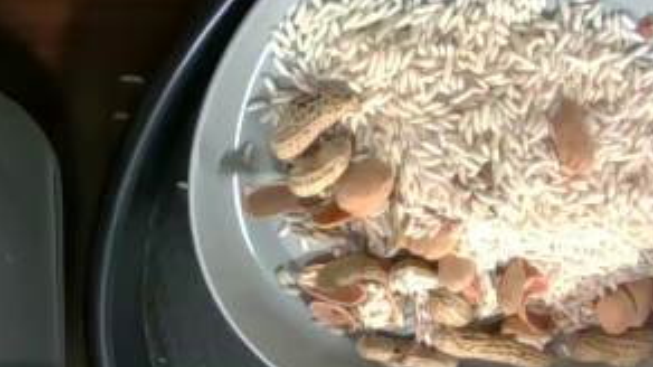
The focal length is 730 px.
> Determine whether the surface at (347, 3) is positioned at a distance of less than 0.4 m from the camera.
yes
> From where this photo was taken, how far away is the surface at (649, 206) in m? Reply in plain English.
The photo places the surface at (649, 206) at a depth of 0.222 m.
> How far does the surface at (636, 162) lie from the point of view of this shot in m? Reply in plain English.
The photo places the surface at (636, 162) at a depth of 0.213 m.
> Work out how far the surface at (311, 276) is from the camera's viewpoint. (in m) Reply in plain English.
Relative to the camera, the surface at (311, 276) sits at a depth of 0.227 m.
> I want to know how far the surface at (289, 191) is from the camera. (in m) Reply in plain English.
Relative to the camera, the surface at (289, 191) sits at a depth of 0.203 m.
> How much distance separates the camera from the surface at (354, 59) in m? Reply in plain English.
The camera sees the surface at (354, 59) at a depth of 0.190 m.
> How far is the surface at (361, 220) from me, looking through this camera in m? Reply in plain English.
The surface at (361, 220) lies at roughly 0.206 m from the camera.
